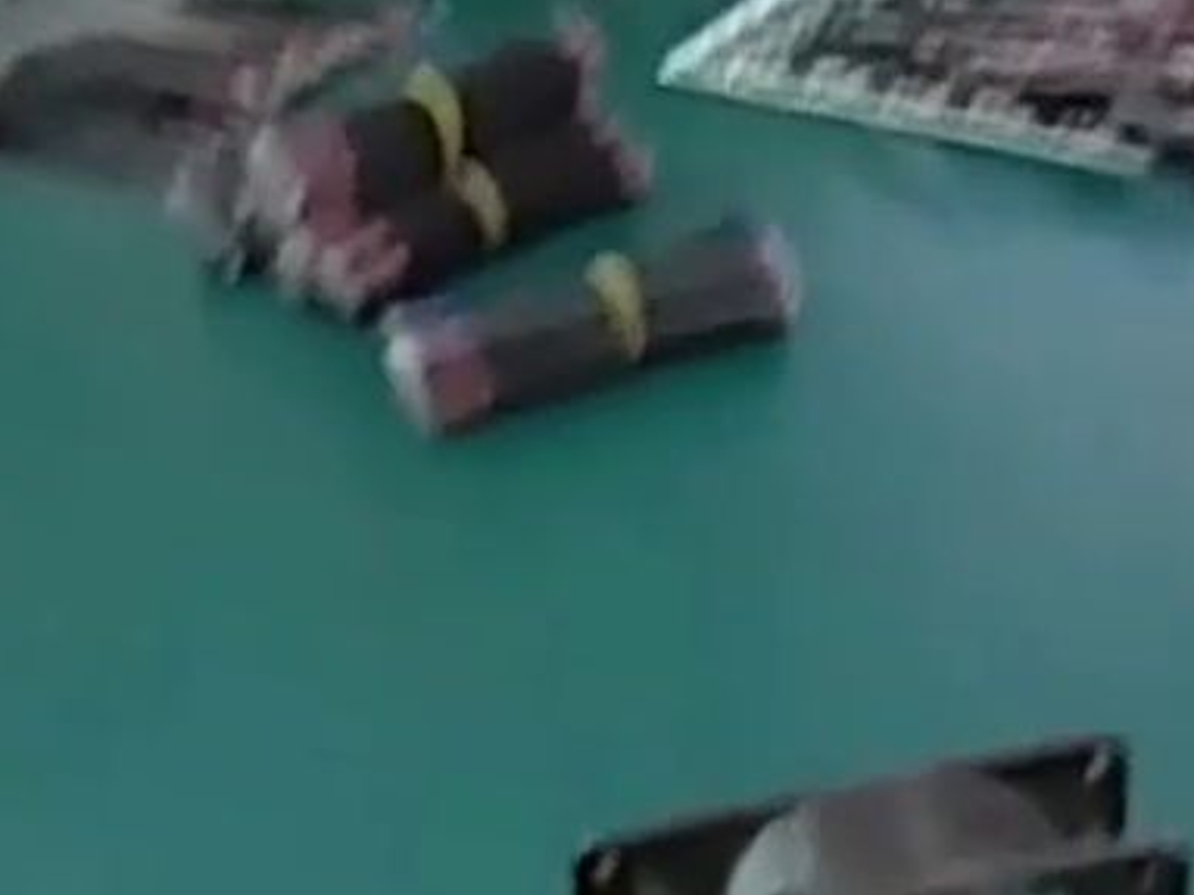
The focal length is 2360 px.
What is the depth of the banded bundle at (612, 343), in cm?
86.2
